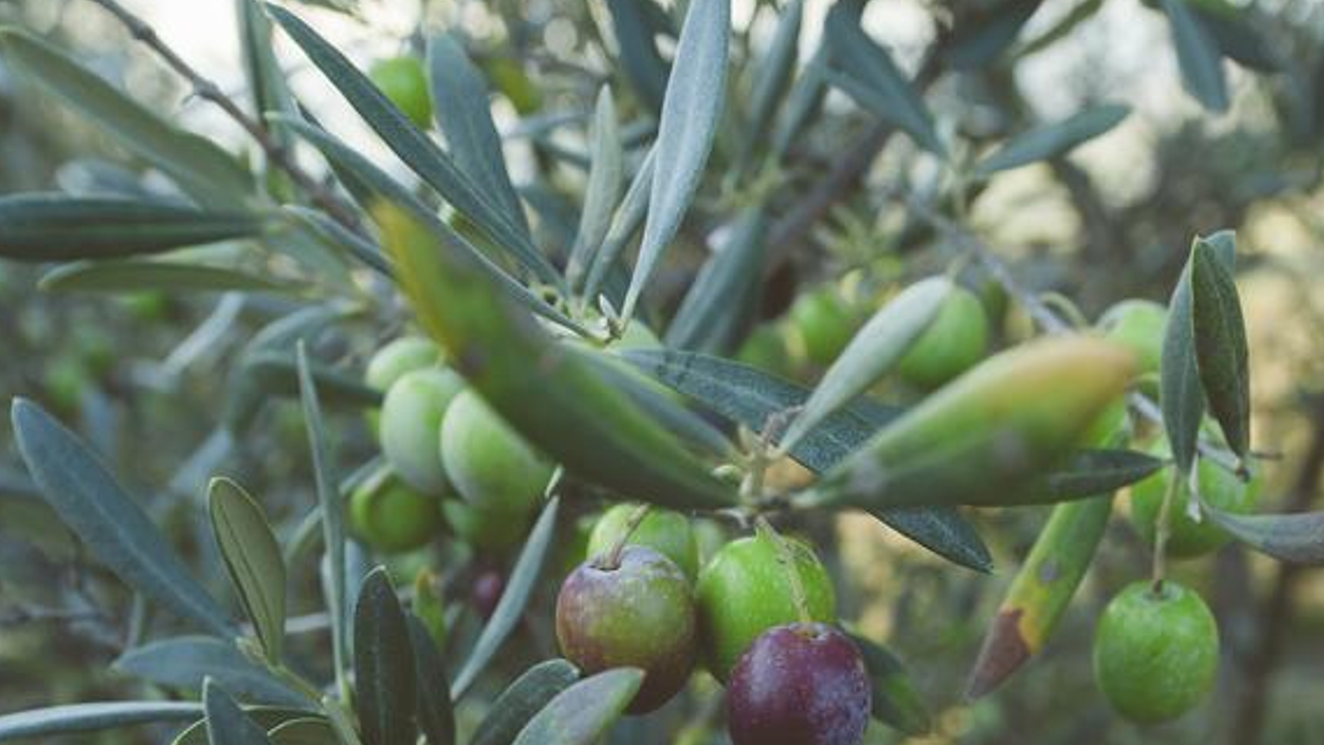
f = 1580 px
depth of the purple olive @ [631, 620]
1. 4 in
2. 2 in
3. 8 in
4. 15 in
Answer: 3
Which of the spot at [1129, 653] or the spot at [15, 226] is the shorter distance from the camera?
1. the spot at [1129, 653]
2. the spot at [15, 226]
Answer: 1
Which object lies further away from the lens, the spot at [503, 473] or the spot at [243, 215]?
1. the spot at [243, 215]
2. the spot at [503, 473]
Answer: 1
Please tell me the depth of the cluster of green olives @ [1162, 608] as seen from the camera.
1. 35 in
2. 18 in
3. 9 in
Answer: 3
